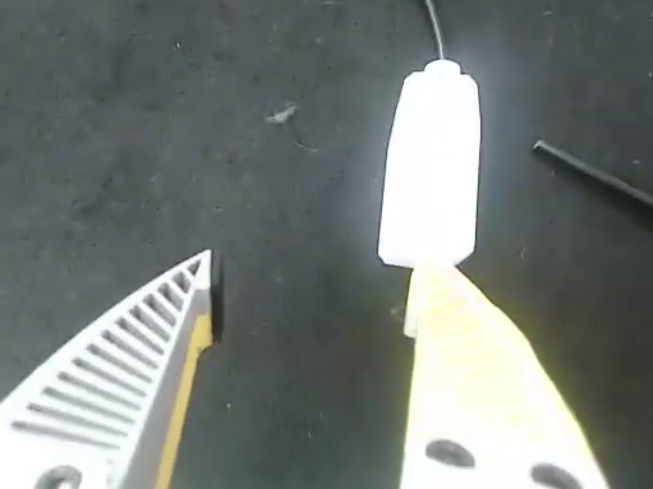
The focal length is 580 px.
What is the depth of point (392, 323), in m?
0.161
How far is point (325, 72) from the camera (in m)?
0.179
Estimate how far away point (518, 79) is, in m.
0.173
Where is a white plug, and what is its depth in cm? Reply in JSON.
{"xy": [432, 169], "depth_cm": 14.2}
